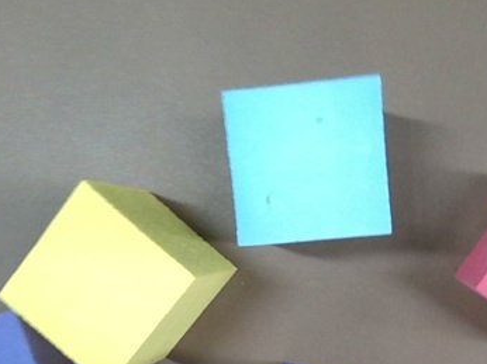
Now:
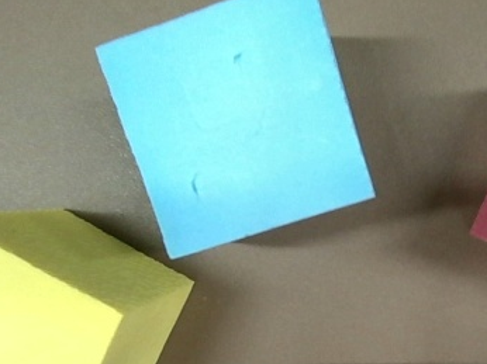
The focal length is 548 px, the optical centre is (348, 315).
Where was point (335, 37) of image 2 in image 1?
[387, 113]
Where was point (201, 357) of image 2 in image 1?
[228, 329]
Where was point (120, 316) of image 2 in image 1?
[193, 279]
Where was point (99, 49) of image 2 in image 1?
[224, 93]
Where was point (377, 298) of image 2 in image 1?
[374, 311]
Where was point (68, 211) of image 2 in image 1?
[152, 194]
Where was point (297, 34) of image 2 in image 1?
[363, 114]
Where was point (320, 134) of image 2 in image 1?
[363, 183]
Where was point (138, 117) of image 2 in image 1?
[241, 144]
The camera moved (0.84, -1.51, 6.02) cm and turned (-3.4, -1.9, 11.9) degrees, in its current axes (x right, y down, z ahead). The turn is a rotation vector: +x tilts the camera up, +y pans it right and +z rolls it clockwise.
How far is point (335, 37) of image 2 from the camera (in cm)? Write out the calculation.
Match in image 1: (387, 113)
Lens distortion: small
Without the rotation = (387, 113) rotated by (3.4, 1.9, -11.9) degrees = (359, 69)
Shift in y = 69 - 37 = 32 px
Pixels from centre = 69 - 315 = -246 px
Depth = (focal length * move down - pixels from centre * move ahead) / shift = (548 * (-1.51) - (-246) * 6.02) / 32 = (-827.48 - (-1480.92)) / 32 = 653.44 / 32 = 20.4 cm
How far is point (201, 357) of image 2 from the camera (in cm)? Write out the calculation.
Match in image 1: (228, 329)
Lens distortion: small
Without the rotation = (228, 329) rotated by (3.4, 1.9, -11.9) degrees = (249, 319)
Shift in x = 249 - 201 = 48 px
Pixels from centre = 249 - 348 = -99 px
Depth = (focal length * move right - pixels from centre * move ahead) / shift = (548 * 0.84 - (-99) * 6.02) / 48 = (460.32 - (-595.98)) / 48 = 1056.3 / 48 = 22.0 cm
